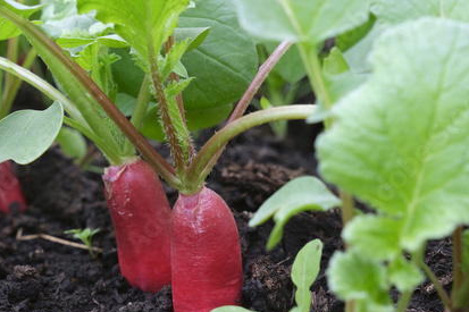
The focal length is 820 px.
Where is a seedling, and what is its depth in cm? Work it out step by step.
Position in the image: (84, 237)
Edge pixels: (70, 229), (93, 251)
Apparent size = √((93 - 70)² + (251 - 229)²) = 32 px
Physical size ≈ 1.3 cm
Depth = focal length · physical size / apparent size = 820 · 1.3 / 32 = 33.3 cm
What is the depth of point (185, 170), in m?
0.28
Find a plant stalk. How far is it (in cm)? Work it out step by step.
Position in the image: (233, 132)
Edge pixels: (185, 173), (315, 106)
Apparent size = √((315 - 185)² + (173 - 106)²) = 146 px
Physical size ≈ 4.7 cm
Depth = focal length · physical size / apparent size = 820 · 4.7 / 146 = 26.4 cm
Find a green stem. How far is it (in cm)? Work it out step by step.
Position in the image: (165, 109)
Edge pixels: (147, 7), (181, 175)
Apparent size = √((181 - 147)² + (175 - 7)²) = 171 px
Physical size ≈ 5.7 cm
Depth = focal length · physical size / apparent size = 820 · 5.7 / 171 = 27.3 cm
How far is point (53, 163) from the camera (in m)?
0.43
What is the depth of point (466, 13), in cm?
23.6
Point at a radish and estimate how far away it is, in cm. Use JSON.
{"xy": [203, 260], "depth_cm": 27.7}
